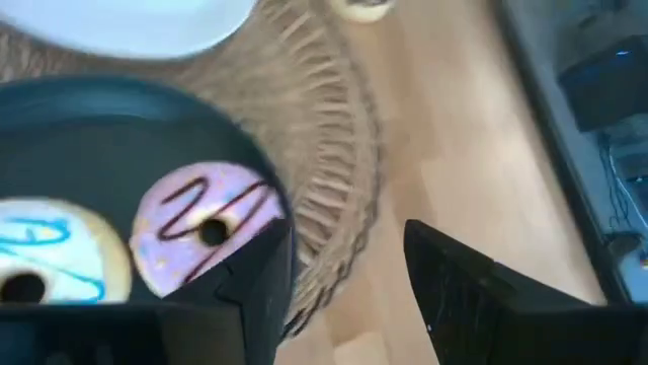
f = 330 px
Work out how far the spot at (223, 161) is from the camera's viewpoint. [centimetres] 22.0 cm
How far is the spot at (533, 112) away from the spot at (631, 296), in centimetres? 25.9 cm
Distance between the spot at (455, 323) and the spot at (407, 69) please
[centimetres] 33.0 cm
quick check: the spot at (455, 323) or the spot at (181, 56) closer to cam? The spot at (455, 323)
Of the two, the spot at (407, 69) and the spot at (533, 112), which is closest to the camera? The spot at (407, 69)
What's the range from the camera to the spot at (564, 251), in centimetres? 39.5 cm
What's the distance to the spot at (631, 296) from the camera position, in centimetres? 40.4 cm
